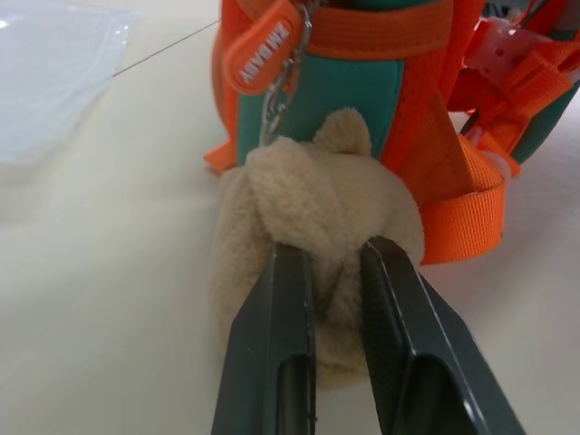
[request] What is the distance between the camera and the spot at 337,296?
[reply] I'd estimate 0.082 metres.
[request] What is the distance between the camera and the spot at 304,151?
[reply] I'd estimate 0.093 metres.
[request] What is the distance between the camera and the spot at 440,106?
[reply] I'd estimate 0.120 metres.
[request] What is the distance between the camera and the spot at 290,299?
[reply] I'd estimate 0.066 metres.
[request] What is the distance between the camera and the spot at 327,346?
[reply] I'd estimate 0.083 metres.
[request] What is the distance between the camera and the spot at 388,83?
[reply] I'd estimate 0.103 metres.
